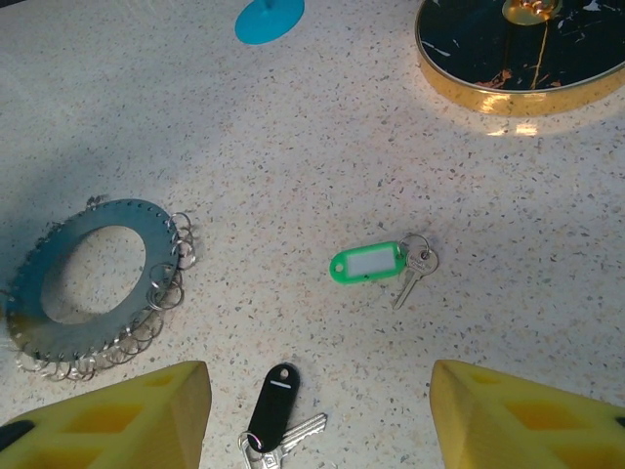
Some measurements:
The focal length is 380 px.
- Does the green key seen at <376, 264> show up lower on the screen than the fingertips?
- no
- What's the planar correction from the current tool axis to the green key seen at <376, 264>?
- right 4 cm and down 5 cm
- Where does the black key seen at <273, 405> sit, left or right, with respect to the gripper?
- left
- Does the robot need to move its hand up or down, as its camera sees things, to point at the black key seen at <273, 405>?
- down
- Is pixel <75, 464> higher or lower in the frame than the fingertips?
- lower
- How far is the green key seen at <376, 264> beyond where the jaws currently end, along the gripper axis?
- 14 cm
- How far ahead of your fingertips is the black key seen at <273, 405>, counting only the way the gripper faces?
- 9 cm
